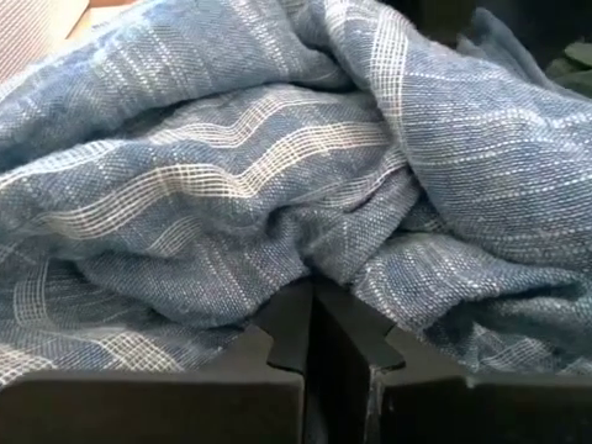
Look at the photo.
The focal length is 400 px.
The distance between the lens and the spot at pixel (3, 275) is 8.0 centimetres.
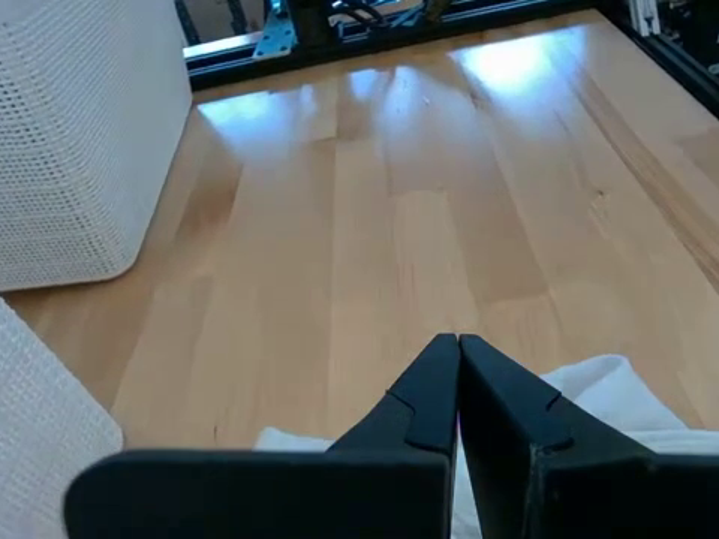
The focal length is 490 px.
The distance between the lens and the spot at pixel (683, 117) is 40.6 centimetres.
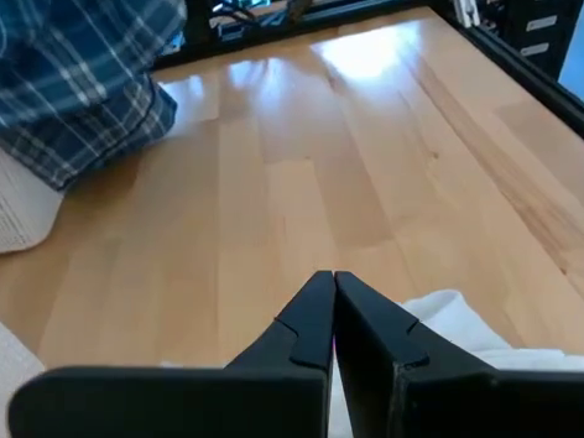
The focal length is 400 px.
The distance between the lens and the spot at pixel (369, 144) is 41.3 centimetres.
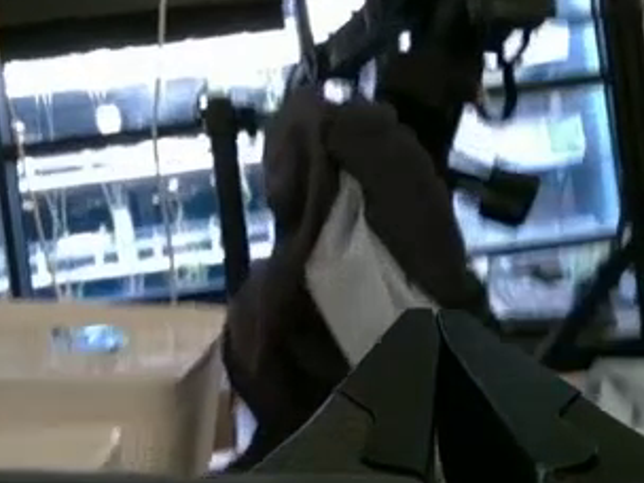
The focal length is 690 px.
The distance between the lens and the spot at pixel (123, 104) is 307.4 centimetres.
